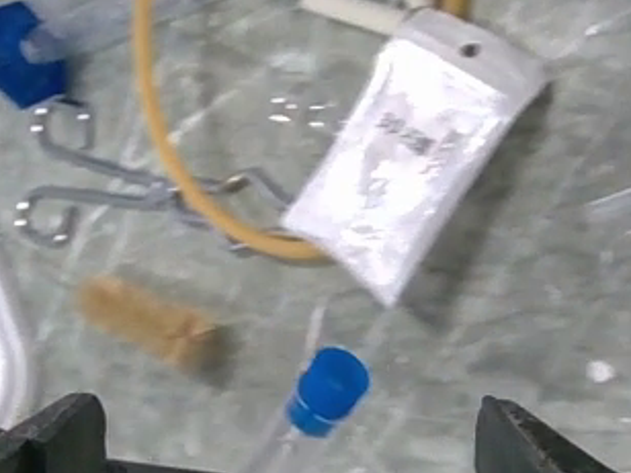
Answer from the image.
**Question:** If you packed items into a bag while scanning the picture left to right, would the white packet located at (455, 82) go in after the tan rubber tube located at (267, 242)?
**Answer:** Yes

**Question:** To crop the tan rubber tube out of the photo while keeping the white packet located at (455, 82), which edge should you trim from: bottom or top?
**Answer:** Bottom

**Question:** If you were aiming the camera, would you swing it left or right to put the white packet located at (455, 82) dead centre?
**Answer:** Right

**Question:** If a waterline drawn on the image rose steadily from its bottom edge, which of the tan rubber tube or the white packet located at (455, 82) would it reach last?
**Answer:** The white packet

